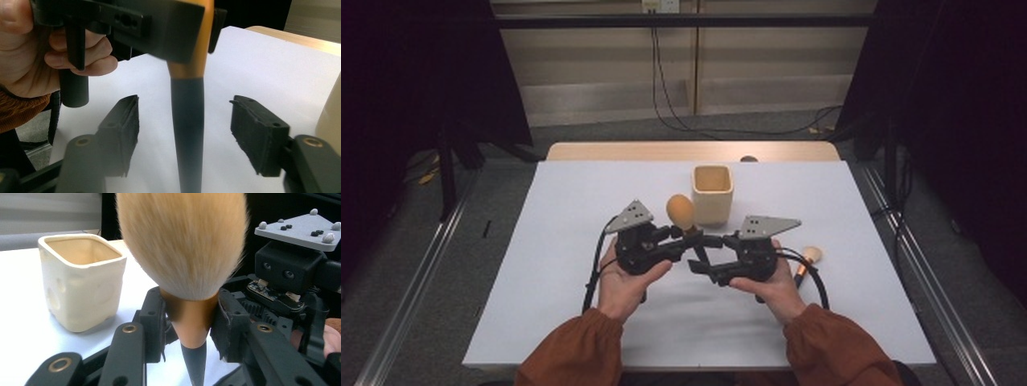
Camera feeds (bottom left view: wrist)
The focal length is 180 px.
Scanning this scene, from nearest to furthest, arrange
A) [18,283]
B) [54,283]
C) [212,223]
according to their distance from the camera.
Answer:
[212,223]
[54,283]
[18,283]

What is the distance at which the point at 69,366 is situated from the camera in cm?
5.5

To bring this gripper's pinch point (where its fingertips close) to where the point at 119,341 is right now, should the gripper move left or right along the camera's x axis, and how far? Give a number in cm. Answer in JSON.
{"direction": "left", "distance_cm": 2.8}

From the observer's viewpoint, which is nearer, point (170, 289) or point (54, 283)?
point (170, 289)

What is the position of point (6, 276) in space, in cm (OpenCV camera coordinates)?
(-26.8, -2.1, 28.3)

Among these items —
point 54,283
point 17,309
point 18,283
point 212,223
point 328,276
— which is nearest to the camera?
point 212,223

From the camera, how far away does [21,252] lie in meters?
0.38

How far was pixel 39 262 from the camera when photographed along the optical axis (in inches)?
13.33

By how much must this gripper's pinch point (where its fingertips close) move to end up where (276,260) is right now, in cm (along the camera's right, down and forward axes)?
(7.8, -3.2, 3.1)

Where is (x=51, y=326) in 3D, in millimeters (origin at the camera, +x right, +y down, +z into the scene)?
(-162, 50, 236)

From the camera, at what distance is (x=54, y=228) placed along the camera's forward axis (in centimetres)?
136.7

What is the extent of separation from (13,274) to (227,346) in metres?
0.37

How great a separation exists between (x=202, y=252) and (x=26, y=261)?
437mm

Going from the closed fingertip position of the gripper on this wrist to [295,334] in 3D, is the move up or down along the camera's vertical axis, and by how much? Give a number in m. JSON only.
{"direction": "down", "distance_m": 0.027}

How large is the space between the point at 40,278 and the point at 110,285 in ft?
0.56

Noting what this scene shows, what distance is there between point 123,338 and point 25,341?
8.63 inches

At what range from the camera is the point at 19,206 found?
1132mm

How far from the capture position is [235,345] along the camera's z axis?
0.245ft

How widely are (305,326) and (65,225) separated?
169.5 centimetres

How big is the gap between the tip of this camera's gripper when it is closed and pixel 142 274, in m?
0.32

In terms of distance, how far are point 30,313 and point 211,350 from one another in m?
0.27

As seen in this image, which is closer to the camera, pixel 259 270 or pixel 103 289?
pixel 259 270

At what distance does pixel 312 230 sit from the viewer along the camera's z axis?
5.31 inches

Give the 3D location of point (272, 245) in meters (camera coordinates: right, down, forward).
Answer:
(0.090, -0.039, 0.153)

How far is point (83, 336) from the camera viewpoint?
9.38 inches

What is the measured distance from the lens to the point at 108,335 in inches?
9.92

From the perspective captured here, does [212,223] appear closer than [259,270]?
Yes
